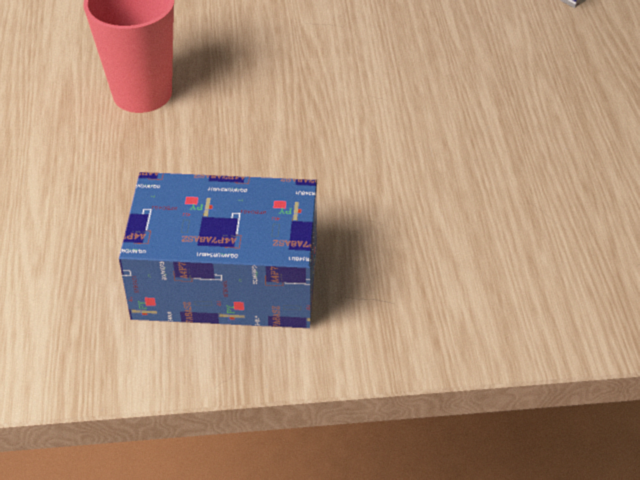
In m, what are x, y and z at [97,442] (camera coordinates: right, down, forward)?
(-0.137, 0.125, 0.691)

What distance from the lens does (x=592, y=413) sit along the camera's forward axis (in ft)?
5.829

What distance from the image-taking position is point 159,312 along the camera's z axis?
71.5 centimetres

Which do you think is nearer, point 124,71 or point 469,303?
point 469,303

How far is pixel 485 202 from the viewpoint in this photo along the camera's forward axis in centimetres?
79.6

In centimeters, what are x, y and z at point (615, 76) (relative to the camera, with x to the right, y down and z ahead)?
(23.5, -13.0, 89.2)

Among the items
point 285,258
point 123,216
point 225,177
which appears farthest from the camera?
point 123,216

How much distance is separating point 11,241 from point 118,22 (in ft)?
0.637

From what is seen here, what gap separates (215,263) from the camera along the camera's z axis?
676mm

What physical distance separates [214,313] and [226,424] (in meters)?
0.071

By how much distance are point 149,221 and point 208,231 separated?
38 mm

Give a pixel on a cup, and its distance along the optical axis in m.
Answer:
(134,50), 0.806 m

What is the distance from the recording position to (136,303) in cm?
70.9

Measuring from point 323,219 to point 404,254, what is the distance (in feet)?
0.210

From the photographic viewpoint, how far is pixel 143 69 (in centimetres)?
82.3

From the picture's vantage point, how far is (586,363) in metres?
0.702

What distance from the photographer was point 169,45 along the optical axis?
82.8 centimetres
